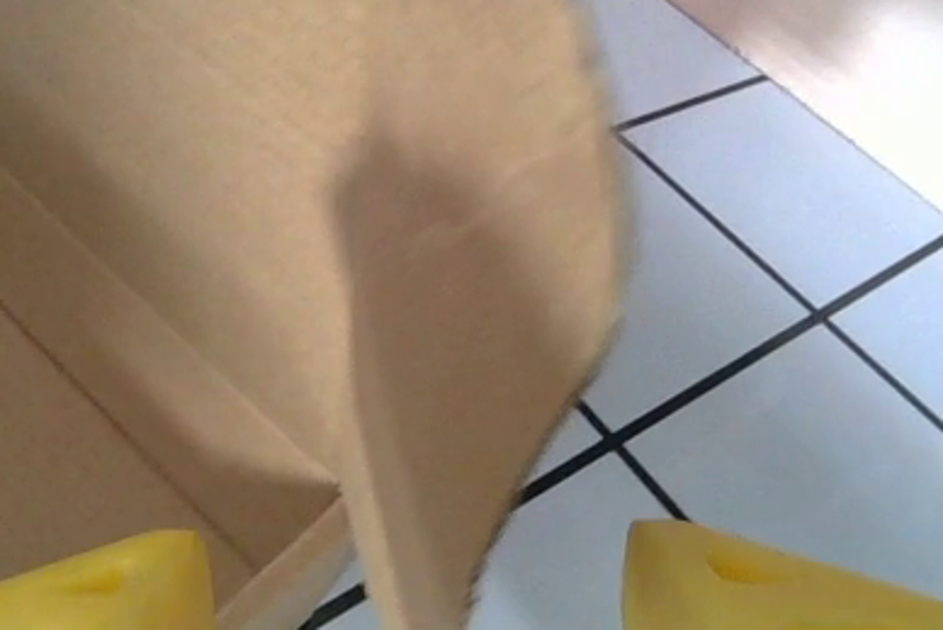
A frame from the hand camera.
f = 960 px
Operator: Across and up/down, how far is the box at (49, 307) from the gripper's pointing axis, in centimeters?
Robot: Left by 8.5 cm, down by 4.9 cm.
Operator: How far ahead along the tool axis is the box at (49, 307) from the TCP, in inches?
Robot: 5.1 in.
